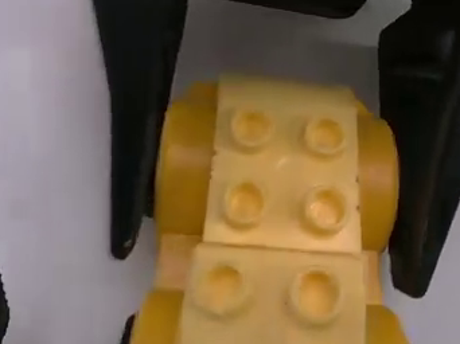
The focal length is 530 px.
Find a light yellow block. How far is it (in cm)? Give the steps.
Pixel: (285, 164)
Edge pixels: (212, 158), (357, 171)
Span in pixels = √((357 − 212)² + (171 − 158)²) = 146 px
Actual span ≈ 3.1 cm
Depth = focal length × actual span / span in pixels = 530 × 3.1 / 146 = 11.3 cm
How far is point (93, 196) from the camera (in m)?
0.144
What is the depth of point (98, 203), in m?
0.143
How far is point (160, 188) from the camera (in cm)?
12.0
